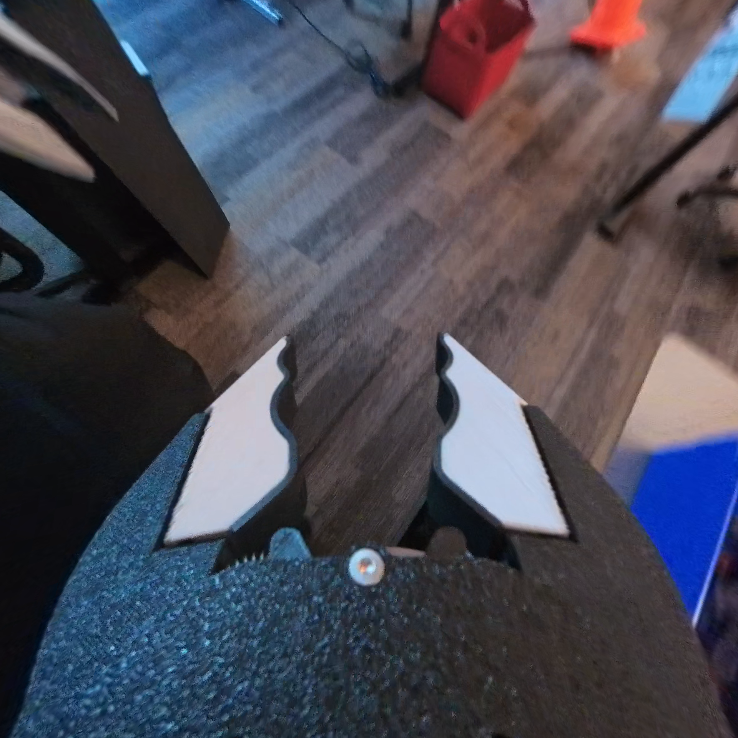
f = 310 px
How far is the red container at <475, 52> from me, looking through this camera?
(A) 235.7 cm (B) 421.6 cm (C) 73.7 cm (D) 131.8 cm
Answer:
(D) 131.8 cm
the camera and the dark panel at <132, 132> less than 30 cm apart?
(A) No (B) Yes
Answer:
(A) No
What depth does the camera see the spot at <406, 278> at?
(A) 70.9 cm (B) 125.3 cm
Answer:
(B) 125.3 cm
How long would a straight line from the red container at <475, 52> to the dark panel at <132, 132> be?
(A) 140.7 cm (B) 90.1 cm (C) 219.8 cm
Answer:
(A) 140.7 cm
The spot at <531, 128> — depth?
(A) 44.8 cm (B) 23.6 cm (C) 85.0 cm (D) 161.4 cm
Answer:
(D) 161.4 cm
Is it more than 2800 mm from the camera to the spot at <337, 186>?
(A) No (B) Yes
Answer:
(A) No
